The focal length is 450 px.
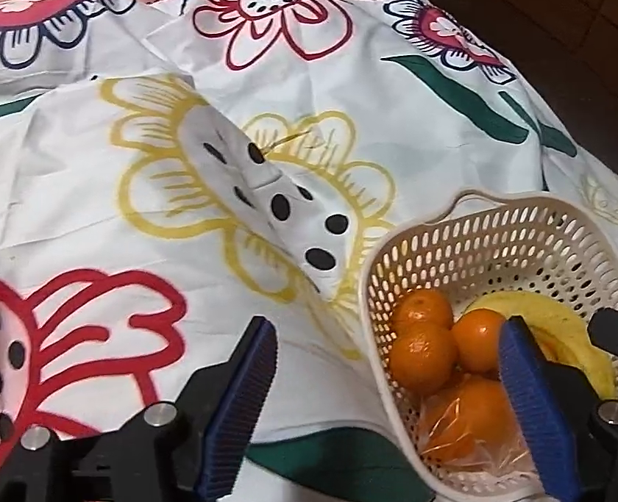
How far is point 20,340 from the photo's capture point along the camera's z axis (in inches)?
6.65

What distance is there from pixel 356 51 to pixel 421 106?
8.5cm

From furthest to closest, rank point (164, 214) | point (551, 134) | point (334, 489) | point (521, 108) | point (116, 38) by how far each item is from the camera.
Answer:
point (551, 134) > point (521, 108) > point (116, 38) > point (164, 214) > point (334, 489)

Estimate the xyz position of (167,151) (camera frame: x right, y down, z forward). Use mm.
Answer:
(-78, -52, 233)

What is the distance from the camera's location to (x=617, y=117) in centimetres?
143.0

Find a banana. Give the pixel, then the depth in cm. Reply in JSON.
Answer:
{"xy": [544, 312], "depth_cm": 26.1}

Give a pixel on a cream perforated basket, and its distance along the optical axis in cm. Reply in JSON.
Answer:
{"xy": [536, 238], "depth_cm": 28.0}

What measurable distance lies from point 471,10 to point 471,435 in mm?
2452

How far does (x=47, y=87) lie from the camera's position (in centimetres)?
32.3

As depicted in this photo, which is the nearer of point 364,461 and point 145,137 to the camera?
point 364,461

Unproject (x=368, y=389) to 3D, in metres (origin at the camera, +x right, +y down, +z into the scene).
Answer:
(0.027, 0.067, 0.209)

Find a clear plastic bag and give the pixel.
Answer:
[474, 425]

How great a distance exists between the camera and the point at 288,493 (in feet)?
0.44

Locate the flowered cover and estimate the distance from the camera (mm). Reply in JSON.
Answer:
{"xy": [95, 201], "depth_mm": 203}

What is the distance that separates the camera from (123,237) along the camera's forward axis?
0.19 metres

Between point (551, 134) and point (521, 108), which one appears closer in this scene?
point (521, 108)

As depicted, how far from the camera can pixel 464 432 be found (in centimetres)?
21.0

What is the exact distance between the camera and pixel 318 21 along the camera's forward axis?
41.1 cm

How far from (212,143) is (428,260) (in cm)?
15.3

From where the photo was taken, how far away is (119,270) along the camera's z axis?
18.3 cm
